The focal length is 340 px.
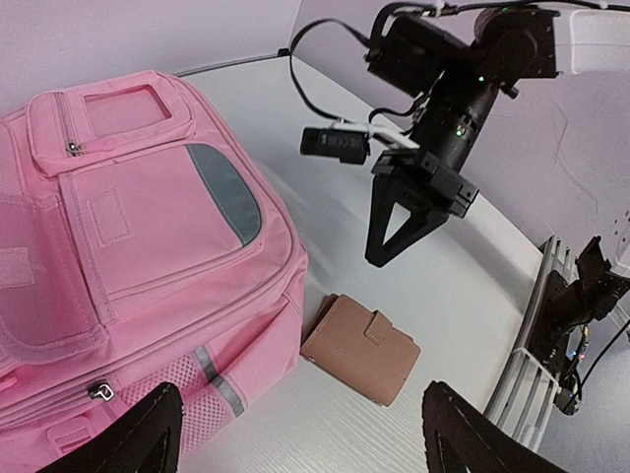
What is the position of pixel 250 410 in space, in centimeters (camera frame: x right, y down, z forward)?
(-4.9, 15.8, 26.4)

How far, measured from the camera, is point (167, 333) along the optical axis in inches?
8.02

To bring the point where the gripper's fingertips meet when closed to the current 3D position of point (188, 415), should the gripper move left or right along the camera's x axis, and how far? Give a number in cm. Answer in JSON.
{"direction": "left", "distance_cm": 8.1}

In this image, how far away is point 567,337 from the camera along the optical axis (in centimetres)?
38.4

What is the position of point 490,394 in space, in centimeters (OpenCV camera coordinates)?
(22.1, 19.7, 32.8)

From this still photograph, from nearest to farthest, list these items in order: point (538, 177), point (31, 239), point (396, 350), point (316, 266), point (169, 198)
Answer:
point (31, 239)
point (169, 198)
point (396, 350)
point (316, 266)
point (538, 177)

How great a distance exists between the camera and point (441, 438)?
0.08m

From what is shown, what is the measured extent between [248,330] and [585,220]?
0.61 m

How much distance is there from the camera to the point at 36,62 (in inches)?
13.76

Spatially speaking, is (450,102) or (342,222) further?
(342,222)

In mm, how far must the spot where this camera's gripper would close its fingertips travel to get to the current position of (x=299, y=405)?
213

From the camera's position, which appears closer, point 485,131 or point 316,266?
point 316,266

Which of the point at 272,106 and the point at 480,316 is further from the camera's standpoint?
the point at 272,106

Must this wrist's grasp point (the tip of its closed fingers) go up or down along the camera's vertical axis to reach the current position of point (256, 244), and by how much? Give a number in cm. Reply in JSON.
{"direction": "up", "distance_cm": 4.1}

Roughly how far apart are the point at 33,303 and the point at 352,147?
0.26 m

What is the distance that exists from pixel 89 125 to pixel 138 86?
0.255ft

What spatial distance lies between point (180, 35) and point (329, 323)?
1.855 ft

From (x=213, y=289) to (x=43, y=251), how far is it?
12.4cm

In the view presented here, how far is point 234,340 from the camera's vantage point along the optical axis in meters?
0.24

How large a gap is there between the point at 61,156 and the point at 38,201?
0.135 ft

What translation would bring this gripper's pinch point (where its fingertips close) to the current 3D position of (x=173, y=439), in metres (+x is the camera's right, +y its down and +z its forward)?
(-0.041, 0.012, -0.011)

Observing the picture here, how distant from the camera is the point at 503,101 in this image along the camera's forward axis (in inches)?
19.51

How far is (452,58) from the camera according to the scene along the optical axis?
0.779ft

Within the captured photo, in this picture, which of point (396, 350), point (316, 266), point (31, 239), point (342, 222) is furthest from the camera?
point (342, 222)

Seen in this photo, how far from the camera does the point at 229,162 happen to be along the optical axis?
0.28 m

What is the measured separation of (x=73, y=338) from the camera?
16.6 centimetres

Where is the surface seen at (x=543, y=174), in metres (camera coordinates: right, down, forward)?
(0.431, -0.101, 0.499)
